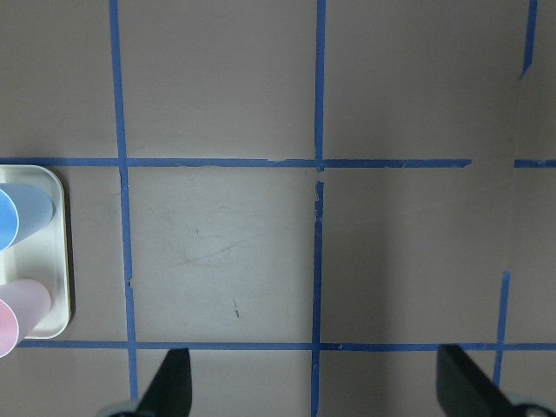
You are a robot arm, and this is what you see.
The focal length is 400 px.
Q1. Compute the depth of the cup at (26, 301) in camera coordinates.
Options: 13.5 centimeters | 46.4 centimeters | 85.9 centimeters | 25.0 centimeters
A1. 46.4 centimeters

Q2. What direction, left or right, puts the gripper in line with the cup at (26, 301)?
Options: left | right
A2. left

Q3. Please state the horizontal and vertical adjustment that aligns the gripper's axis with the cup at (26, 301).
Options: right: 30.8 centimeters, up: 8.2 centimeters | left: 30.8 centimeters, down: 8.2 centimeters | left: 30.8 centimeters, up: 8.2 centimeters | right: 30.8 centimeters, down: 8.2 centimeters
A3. left: 30.8 centimeters, down: 8.2 centimeters

